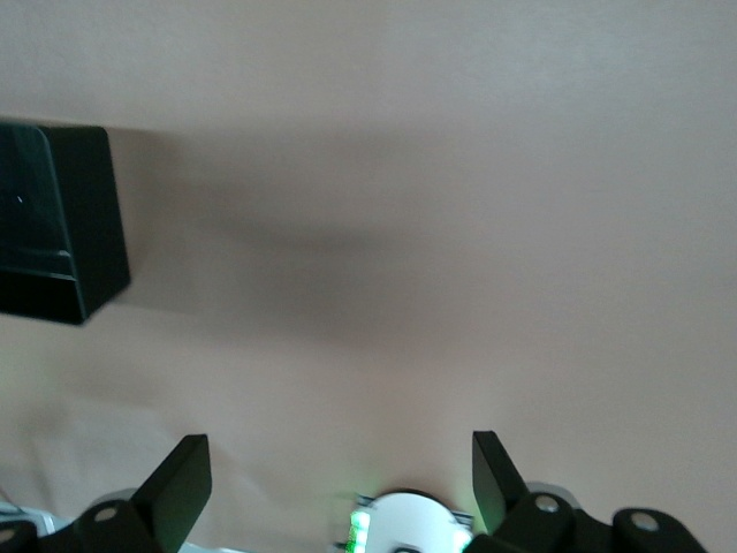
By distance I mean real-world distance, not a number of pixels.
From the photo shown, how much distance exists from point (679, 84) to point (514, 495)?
0.474 m

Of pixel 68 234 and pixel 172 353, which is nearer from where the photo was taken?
pixel 68 234

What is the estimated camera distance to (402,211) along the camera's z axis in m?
0.526

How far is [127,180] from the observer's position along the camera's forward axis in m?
0.574

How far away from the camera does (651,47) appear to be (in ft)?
1.372

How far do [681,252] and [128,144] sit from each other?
0.664 metres

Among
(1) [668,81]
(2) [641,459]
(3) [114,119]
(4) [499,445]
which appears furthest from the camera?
(2) [641,459]

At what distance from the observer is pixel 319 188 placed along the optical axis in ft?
1.746

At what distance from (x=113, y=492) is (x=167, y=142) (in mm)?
699

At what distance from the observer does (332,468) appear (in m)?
0.715

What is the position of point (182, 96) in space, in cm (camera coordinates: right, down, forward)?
(-22.1, -21.3, 51.7)

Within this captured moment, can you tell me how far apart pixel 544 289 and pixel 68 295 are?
0.626 metres

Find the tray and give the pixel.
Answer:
[57, 232]

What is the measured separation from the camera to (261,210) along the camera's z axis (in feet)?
1.829

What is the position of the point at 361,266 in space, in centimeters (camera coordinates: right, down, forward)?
(-1.3, -1.5, 56.4)

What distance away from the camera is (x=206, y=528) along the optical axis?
841 mm

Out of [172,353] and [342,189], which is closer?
[342,189]

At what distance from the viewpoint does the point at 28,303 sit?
0.597 metres
